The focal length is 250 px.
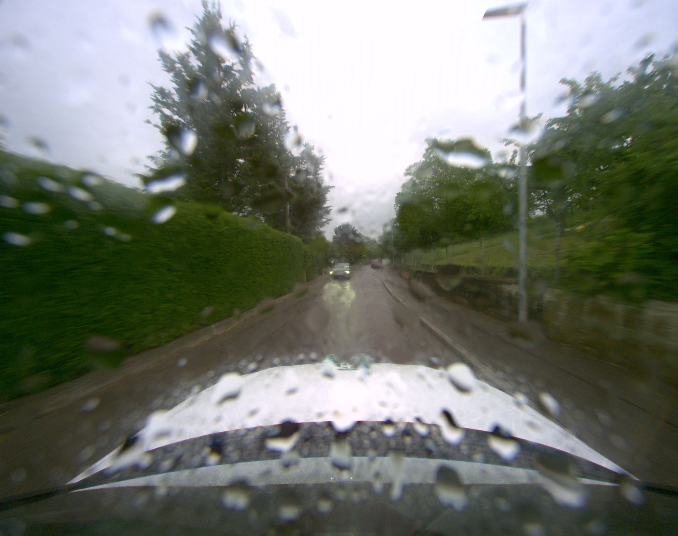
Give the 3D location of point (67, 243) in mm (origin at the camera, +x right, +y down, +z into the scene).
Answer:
(-3142, -261, 2887)

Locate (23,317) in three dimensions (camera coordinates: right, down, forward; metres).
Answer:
(-3.31, 0.52, 2.62)

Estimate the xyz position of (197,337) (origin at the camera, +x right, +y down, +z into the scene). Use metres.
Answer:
(-2.92, 1.39, 5.07)

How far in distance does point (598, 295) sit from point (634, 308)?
0.48m

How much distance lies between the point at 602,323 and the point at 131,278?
675cm

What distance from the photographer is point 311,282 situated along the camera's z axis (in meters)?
16.5

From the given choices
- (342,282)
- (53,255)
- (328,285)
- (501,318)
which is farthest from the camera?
(342,282)

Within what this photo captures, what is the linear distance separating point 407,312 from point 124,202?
23.9 ft

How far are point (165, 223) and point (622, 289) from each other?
6813 mm

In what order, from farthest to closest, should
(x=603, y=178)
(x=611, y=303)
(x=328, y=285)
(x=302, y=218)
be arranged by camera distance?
1. (x=302, y=218)
2. (x=328, y=285)
3. (x=603, y=178)
4. (x=611, y=303)

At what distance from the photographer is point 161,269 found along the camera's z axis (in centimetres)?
419

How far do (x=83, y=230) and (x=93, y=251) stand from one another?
26 cm

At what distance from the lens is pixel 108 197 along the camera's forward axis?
330 cm

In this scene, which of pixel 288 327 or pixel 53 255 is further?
pixel 288 327

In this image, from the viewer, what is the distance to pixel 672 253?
3.44m

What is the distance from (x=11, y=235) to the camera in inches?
97.8

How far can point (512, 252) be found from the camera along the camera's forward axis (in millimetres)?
9659

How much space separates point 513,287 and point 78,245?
7.30 m

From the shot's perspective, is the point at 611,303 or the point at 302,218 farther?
the point at 302,218

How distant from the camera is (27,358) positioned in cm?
263

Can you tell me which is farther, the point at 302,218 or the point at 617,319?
the point at 302,218

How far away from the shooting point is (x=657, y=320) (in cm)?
294

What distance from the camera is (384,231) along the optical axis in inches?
1532
